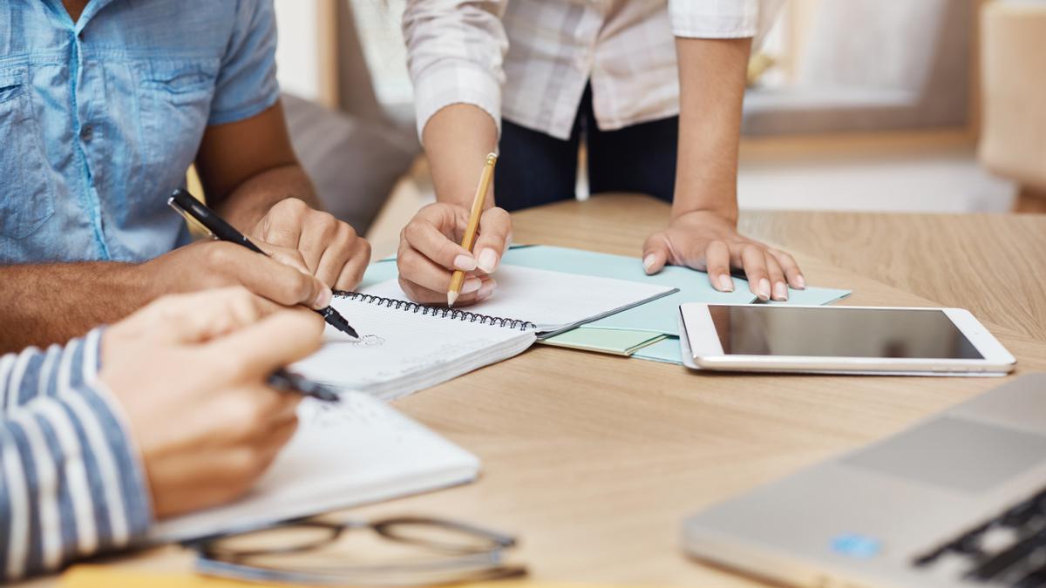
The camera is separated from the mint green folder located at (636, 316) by 0.978 m.
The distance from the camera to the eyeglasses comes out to 0.678 m.
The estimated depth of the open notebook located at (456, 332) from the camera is 0.936 m.
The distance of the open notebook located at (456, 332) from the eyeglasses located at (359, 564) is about 0.276 m.
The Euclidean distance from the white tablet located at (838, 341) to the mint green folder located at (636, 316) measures 0.135 m.
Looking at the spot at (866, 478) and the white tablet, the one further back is the white tablet.
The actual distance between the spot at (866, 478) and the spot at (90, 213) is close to 0.668 m.
